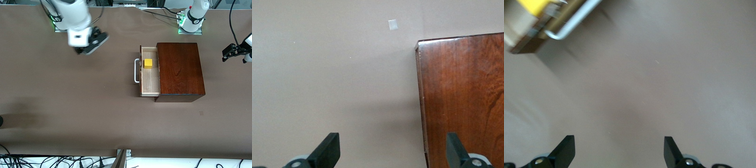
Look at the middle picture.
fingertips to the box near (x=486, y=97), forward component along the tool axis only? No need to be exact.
around 19 cm
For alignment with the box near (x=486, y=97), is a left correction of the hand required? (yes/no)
no
